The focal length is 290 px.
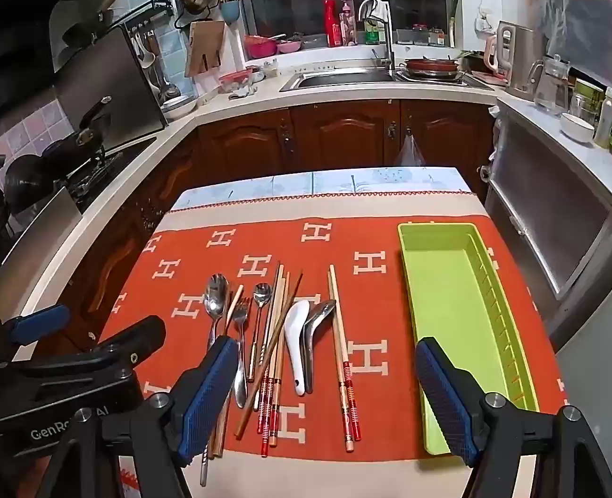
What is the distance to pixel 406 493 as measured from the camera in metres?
0.187

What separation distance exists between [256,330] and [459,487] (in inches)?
11.80

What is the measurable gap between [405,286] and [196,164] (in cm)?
89.3

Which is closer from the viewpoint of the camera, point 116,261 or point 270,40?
point 116,261

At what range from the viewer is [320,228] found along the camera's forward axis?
485 mm

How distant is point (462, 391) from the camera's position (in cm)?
7.4

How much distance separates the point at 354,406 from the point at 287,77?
1.331m

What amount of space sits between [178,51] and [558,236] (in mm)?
1441

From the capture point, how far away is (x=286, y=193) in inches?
23.30

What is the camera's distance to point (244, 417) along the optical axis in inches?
10.71

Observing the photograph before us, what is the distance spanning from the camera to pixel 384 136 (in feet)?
3.048

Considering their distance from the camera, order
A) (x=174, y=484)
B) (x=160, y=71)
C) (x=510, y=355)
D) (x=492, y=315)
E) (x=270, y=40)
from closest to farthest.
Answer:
(x=174, y=484)
(x=510, y=355)
(x=492, y=315)
(x=160, y=71)
(x=270, y=40)

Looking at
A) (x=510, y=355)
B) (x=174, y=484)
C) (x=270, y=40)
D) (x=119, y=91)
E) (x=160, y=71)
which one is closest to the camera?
(x=174, y=484)

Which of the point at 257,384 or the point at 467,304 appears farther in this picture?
the point at 467,304

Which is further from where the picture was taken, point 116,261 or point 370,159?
point 370,159

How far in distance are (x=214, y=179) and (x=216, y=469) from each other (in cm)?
104.4

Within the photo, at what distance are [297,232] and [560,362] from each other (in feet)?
2.552

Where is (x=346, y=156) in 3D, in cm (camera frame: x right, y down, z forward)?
(14.2, -33.5, 99.8)

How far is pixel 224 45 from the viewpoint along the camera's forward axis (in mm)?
1091

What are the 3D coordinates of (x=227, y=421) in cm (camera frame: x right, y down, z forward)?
(-9.1, 18.9, 27.2)

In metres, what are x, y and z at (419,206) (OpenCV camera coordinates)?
(0.203, -0.078, 0.491)

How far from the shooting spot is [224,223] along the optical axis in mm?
545

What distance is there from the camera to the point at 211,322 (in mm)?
380
